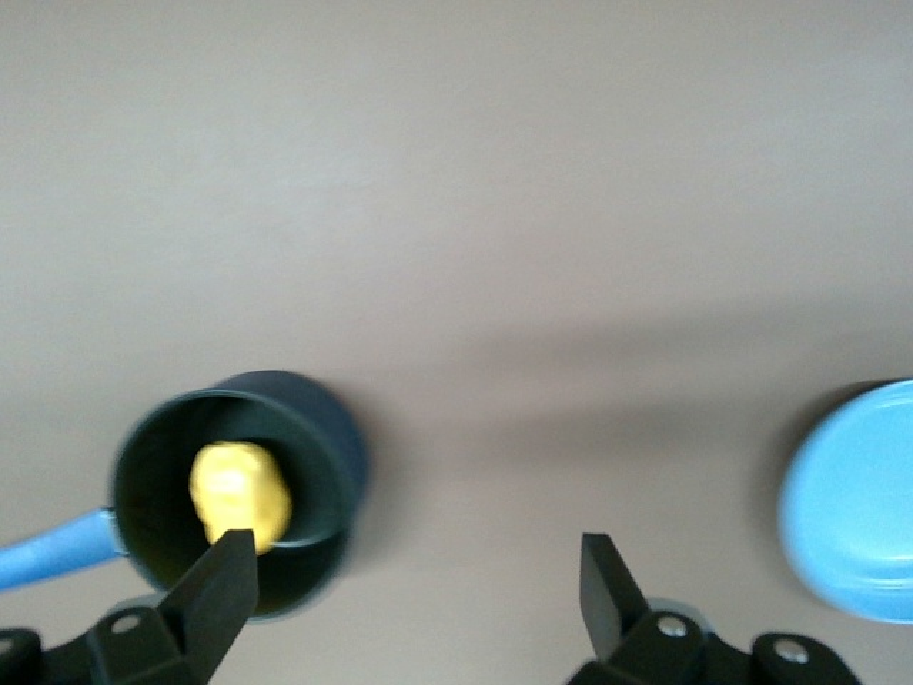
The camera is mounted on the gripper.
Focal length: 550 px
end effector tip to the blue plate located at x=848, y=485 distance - 416 millimetres
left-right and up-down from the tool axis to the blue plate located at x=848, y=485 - right 318 millimetres, down 82 millimetres
